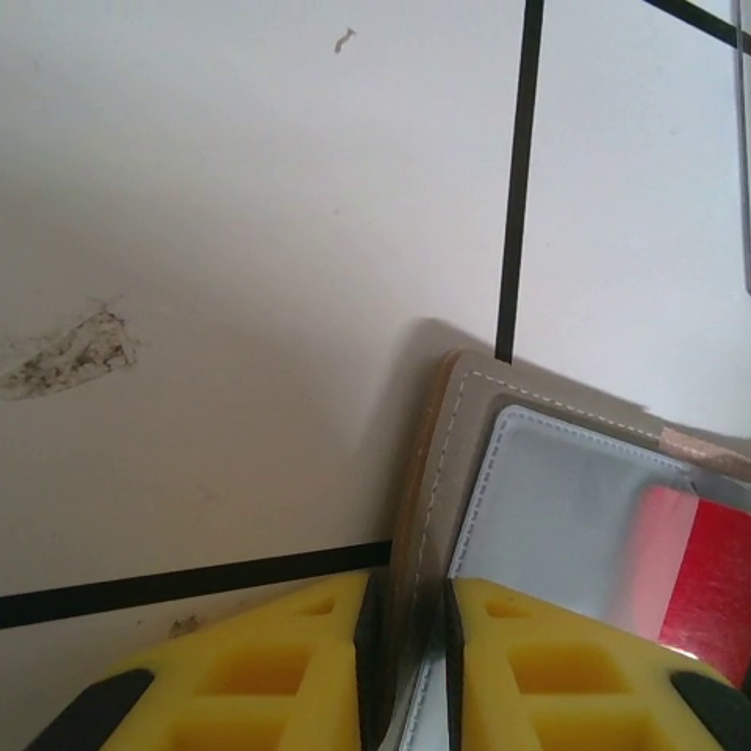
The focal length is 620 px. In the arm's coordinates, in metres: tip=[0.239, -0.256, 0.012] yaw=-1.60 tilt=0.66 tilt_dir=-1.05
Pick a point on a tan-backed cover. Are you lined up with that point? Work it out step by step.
Tan-backed cover: pixel (445, 470)
Where the gripper would land, going straight down: (411, 604)
Error right in the image ≈ 0.006 m
Error up in the image ≈ 0.019 m
Image right, in the arm's axes = (cos(yaw), sin(yaw)) = (cos(-1.60), sin(-1.60)) = (-0.029, -1.000)
Image up, in the arm's axes = (-sin(yaw), cos(yaw)) = (1.000, -0.029)
Move = error right * image right + error up * image up = 0.006 * (-0.029, -1.000) + 0.019 * (1.000, -0.029) = (0.019, -0.007) m
Goal = tip + move = (0.239, -0.256) + (0.019, -0.007) = (0.258, -0.263) m
Distance to move = sqrt(0.019^2 + (-0.007)^2) = 0.02025 m
Lined up (within 0.02 m)? 0.02025 >= 0.02, so no
